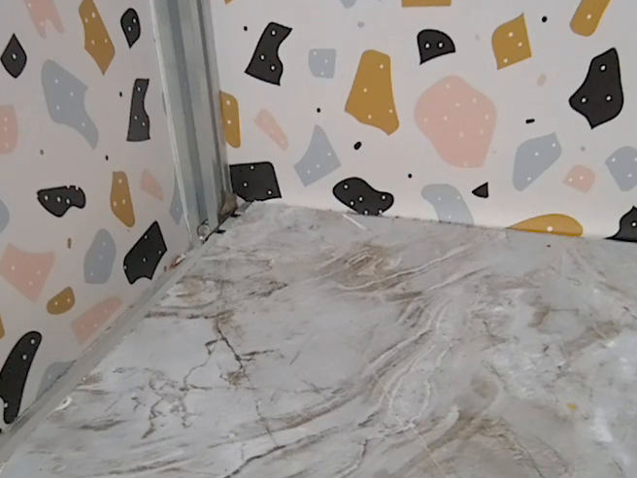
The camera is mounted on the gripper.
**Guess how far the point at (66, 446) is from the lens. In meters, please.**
0.297 meters.

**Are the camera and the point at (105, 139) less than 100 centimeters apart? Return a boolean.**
True

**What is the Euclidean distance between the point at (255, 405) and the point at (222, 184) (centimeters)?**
28.0 centimeters.

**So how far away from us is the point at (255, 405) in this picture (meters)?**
0.317 meters.

